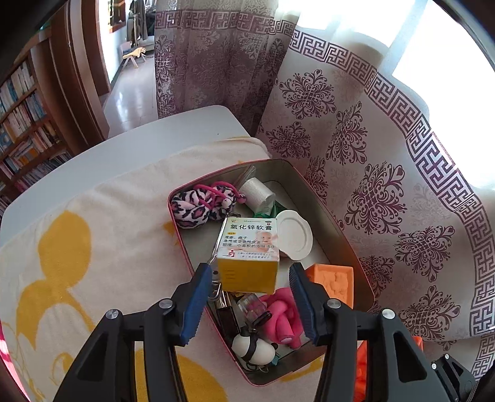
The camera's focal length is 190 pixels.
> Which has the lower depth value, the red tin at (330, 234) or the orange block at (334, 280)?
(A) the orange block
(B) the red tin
A
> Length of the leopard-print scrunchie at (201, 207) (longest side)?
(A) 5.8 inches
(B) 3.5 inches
B
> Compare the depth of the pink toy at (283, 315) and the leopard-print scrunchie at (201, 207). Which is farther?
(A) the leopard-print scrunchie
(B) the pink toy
A
